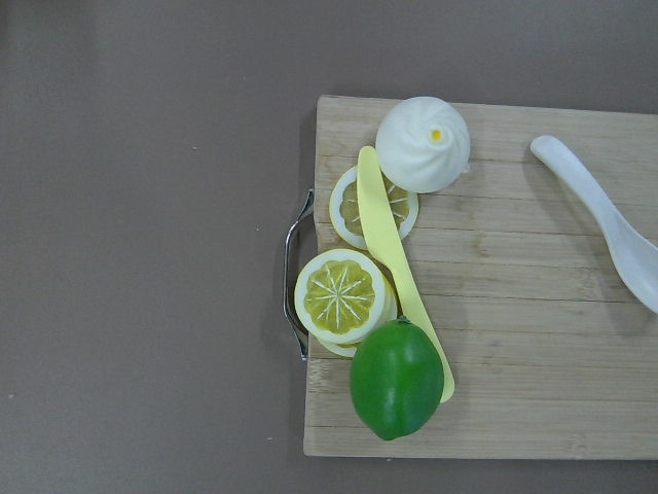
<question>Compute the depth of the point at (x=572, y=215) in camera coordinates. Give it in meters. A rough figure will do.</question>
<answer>About 0.32m</answer>
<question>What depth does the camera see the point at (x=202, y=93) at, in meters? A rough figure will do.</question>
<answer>About 0.33m</answer>
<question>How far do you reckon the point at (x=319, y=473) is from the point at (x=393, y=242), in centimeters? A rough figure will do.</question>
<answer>About 17cm</answer>
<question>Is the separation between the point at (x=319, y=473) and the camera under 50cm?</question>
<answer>Yes</answer>
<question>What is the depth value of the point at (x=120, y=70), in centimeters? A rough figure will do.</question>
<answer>About 32cm</answer>
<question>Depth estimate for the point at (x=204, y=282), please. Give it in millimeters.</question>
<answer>About 326mm</answer>
